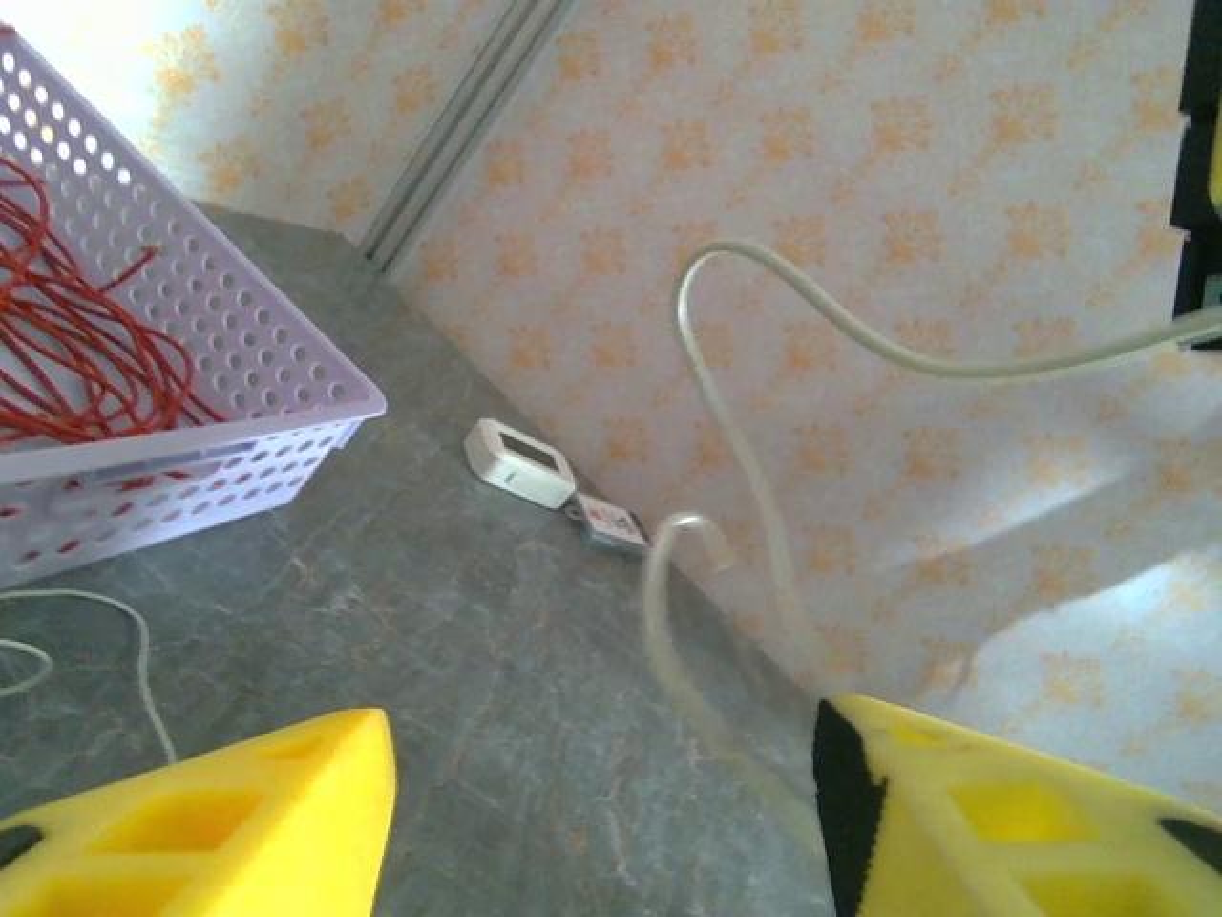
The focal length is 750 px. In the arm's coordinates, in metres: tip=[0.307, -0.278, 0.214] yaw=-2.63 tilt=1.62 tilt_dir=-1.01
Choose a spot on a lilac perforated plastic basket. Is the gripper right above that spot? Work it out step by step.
Lilac perforated plastic basket: pixel (230, 459)
Where the gripper would land: below the picture
Error right in the picture ≈ -0.094 m
Error up in the picture ≈ 0.203 m
Picture right, in the arm's axes = (cos(yaw), sin(yaw)) = (cos(-2.63), sin(-2.63)) = (-0.872, -0.490)
Picture up, in the arm's axes = (-sin(yaw), cos(yaw)) = (0.490, -0.872)
Move = error right × picture right + error up × picture up = -0.094 × (-0.872, -0.490) + 0.203 × (0.490, -0.872) = (0.181, -0.131) m
Target = tip + move = (0.307, -0.278) + (0.181, -0.131) = (0.488, -0.409) m
Length of the move = √(0.181² + (-0.131)²) = 0.223 m
Lined up (within 0.02 m)? 0.223 ≥ 0.02, so no
